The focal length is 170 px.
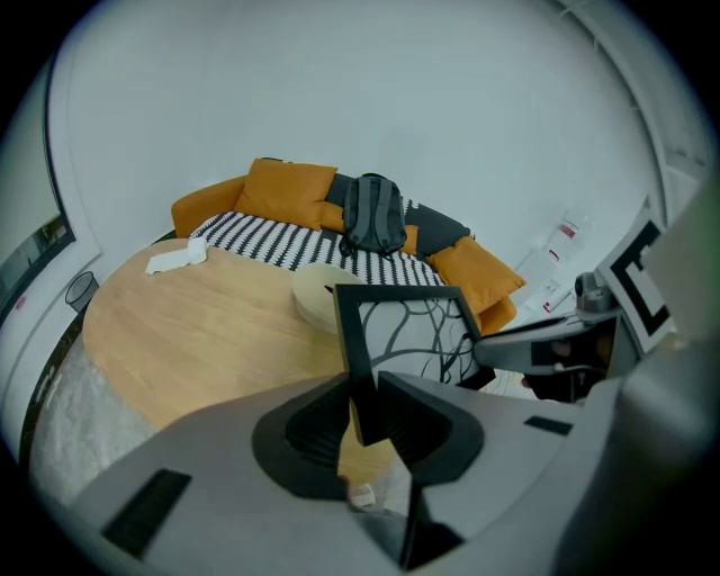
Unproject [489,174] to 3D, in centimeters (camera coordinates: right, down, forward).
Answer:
(83.0, -74.3, 81.3)

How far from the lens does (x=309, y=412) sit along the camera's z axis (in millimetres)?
62

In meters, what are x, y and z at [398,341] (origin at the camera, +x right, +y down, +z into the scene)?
(0.028, 0.039, 0.123)

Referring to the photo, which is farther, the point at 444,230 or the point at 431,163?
the point at 444,230

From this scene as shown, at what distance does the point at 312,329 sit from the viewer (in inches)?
15.57

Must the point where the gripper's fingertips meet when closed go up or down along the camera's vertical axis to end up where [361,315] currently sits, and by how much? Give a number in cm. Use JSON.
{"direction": "up", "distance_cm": 3.4}

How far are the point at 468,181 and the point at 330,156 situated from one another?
0.883 meters

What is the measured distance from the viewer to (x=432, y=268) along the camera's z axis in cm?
96.6

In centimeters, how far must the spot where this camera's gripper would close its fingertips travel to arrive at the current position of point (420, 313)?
5.9

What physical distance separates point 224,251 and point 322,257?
387 mm

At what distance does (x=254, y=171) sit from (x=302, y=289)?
0.971 meters

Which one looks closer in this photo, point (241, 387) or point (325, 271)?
point (241, 387)

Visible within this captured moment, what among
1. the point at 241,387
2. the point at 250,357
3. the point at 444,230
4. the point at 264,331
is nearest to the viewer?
the point at 241,387

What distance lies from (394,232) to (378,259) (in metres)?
0.170

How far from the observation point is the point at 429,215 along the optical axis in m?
0.999

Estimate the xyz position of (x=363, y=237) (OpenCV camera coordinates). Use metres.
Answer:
(0.013, -0.260, 0.826)

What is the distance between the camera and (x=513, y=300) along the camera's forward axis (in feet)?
3.684

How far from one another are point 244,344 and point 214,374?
8.7 centimetres

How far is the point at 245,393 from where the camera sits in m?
0.252

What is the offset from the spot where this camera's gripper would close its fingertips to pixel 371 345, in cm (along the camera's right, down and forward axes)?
(0.0, -1.3, 0.8)

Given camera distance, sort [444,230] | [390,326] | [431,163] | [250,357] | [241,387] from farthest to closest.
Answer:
[444,230] > [431,163] > [250,357] > [241,387] > [390,326]

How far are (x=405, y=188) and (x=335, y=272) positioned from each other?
87.7 cm

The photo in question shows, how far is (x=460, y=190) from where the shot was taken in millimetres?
915

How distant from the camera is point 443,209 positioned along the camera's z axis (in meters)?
1.012

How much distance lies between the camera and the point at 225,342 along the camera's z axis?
299 mm

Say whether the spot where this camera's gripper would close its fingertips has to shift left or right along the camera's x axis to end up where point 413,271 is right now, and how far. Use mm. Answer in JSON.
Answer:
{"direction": "right", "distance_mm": 268}

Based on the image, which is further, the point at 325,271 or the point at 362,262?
the point at 362,262
